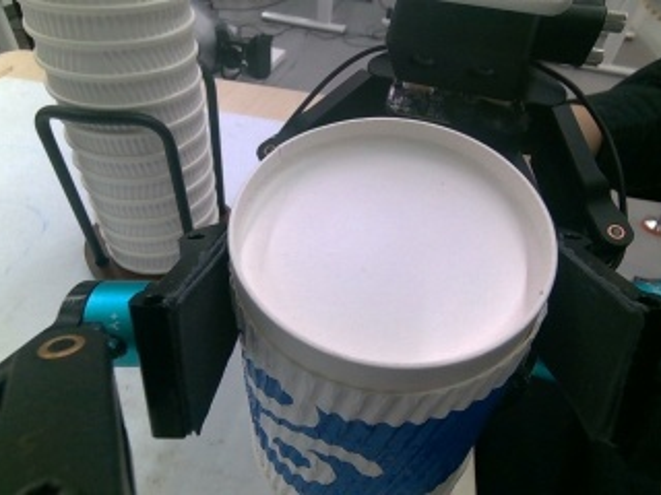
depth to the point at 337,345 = 7 cm
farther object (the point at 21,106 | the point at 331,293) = The point at 21,106
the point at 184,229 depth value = 27 cm
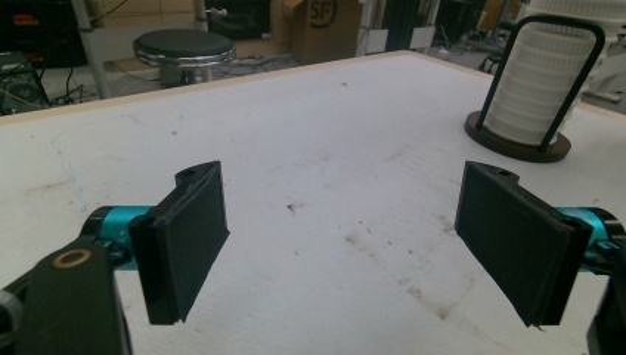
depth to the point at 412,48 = 250 cm
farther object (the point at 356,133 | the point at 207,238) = The point at 356,133
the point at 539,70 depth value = 30 cm
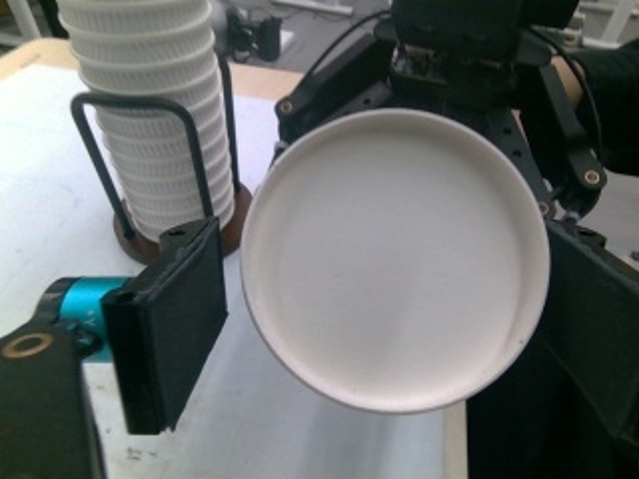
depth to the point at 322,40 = 224 cm
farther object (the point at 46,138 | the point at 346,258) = The point at 46,138
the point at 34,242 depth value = 33 cm
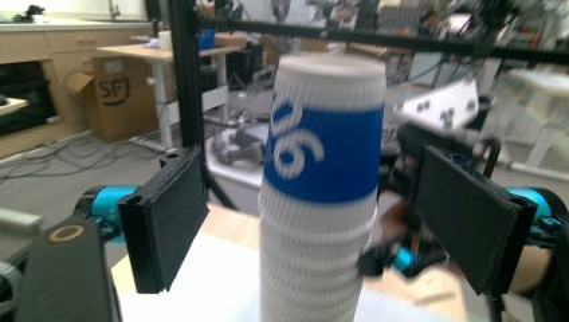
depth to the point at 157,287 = 7 cm
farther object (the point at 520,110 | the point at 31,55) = The point at 520,110
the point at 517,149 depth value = 269 cm
